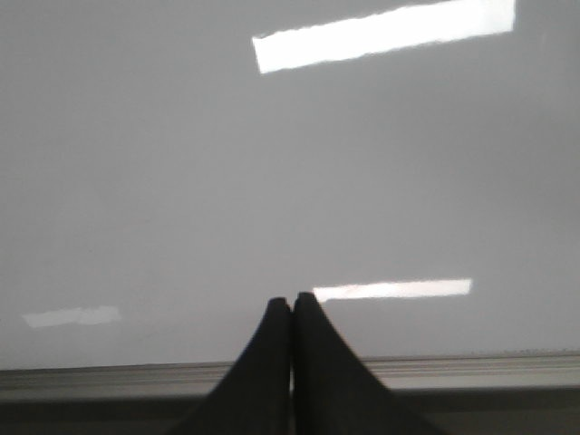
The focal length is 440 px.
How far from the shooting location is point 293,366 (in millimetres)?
96

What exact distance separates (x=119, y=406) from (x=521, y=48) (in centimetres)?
32.5

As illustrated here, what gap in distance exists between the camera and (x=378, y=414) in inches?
2.57

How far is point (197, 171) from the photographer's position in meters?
0.288

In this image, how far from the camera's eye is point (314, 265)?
0.878ft

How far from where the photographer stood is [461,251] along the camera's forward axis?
10.09 inches

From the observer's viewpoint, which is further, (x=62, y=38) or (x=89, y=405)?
(x=62, y=38)

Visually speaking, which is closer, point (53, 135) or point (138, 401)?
point (138, 401)

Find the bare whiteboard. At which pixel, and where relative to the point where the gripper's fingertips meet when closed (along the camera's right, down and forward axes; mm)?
(181,181), offset (-73, -49, 171)

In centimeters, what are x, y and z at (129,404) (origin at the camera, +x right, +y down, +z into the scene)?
(-9.9, 11.9, 27.0)

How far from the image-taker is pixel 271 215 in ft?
0.906

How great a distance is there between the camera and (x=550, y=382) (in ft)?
0.762

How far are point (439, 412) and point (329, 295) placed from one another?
3.52 inches

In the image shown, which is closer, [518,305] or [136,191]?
[518,305]

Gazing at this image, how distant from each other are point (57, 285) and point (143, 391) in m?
0.091

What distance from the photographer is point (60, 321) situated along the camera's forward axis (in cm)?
28.8

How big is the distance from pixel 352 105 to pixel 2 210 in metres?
0.248

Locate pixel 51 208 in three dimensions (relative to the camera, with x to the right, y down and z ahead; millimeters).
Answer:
(-164, 1, 302)
